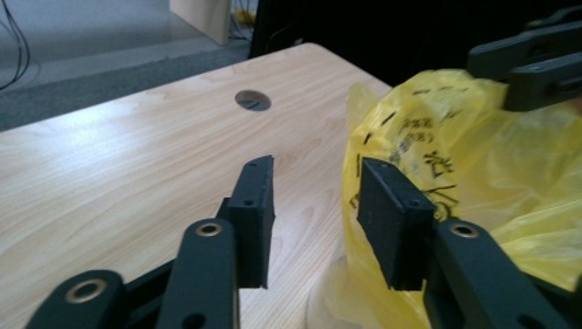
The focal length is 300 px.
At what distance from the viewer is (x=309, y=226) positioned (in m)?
0.280

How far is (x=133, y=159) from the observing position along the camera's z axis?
0.939 feet

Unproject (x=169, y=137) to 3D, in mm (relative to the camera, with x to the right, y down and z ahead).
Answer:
(-130, -29, 318)

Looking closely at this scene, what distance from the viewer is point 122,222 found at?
24.0cm

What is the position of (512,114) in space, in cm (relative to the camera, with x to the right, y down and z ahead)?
(12.8, -2.9, 17.1)

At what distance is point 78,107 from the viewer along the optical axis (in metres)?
1.213

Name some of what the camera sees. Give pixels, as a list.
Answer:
- bag (479,158)

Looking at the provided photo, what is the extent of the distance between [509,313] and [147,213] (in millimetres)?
258

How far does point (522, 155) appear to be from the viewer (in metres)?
0.176

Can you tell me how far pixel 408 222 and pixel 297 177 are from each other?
25.0 centimetres

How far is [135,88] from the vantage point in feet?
4.548

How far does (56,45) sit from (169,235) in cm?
176.3

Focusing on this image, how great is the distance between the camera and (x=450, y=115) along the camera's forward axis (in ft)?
0.495

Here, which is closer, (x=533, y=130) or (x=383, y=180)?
(x=383, y=180)

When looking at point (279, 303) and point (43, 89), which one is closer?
point (279, 303)

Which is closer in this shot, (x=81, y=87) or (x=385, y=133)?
(x=385, y=133)

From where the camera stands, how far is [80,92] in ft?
4.190

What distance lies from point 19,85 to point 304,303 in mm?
1563
